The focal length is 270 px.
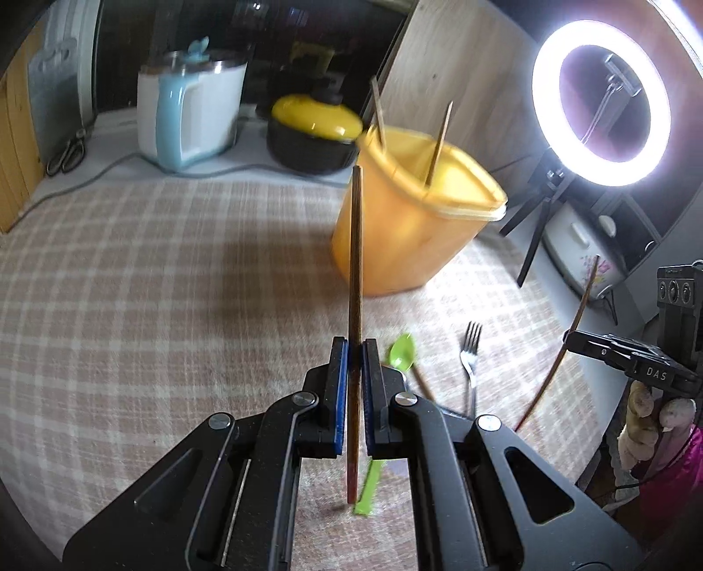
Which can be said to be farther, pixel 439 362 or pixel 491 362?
pixel 491 362

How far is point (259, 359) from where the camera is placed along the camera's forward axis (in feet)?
0.684

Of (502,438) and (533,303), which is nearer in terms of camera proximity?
(502,438)

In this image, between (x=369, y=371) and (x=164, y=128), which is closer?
(x=369, y=371)

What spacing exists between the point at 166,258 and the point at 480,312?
0.381 meters

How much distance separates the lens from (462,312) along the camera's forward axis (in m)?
0.323

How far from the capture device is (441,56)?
35.6 cm

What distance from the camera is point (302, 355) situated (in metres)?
0.224

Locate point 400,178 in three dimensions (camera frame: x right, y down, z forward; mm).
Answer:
(33, -70, 177)

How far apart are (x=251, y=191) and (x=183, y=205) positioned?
9.3 centimetres

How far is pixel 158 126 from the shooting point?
21.7cm

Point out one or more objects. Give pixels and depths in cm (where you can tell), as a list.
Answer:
- kettle [189,119]: 25.5 cm
- yellow lid [314,132]: 32.3 cm
- ring light [602,101]
- yellow tub [409,224]: 19.9 cm
- fork [470,347]: 29.2 cm
- checked cloth [154,286]: 20.5 cm

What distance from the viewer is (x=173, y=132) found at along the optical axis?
23.4 cm

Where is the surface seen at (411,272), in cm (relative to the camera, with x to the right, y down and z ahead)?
(6.0, -0.7, 27.0)

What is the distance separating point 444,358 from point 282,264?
198 mm

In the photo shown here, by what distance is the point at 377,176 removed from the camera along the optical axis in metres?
0.190

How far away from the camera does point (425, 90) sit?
16.11 inches

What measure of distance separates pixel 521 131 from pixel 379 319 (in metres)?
0.631
